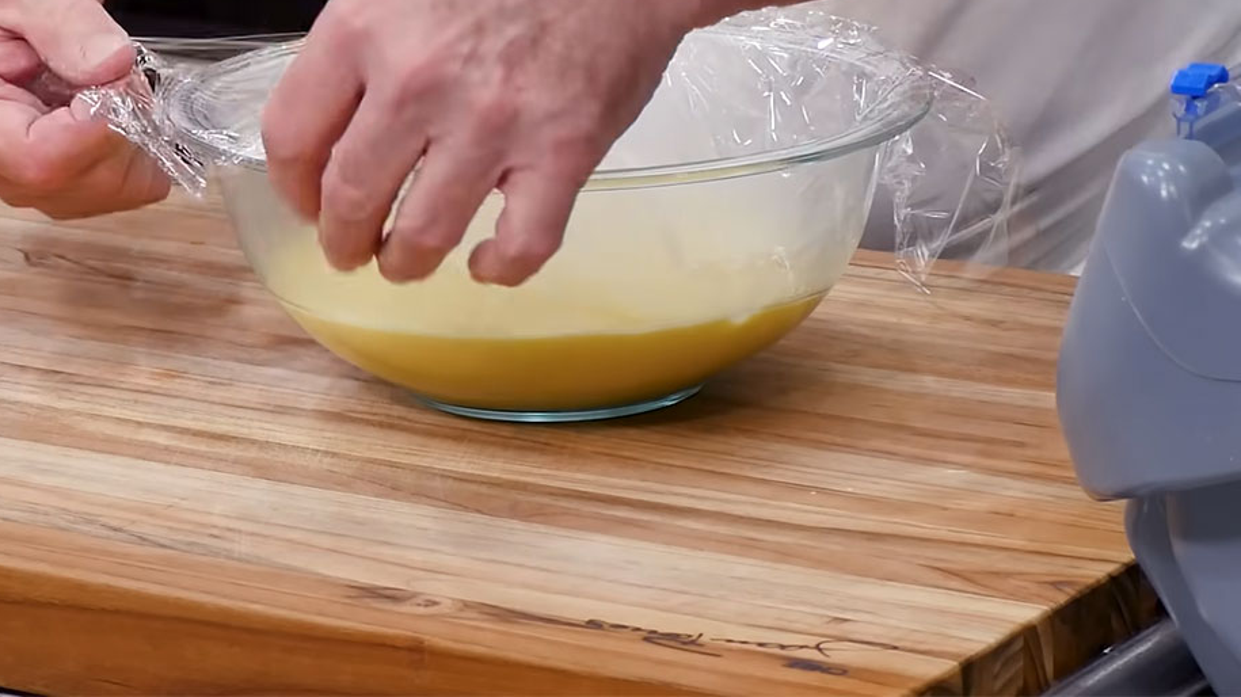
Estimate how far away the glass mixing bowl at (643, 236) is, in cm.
140.4
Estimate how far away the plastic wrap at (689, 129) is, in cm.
151.3
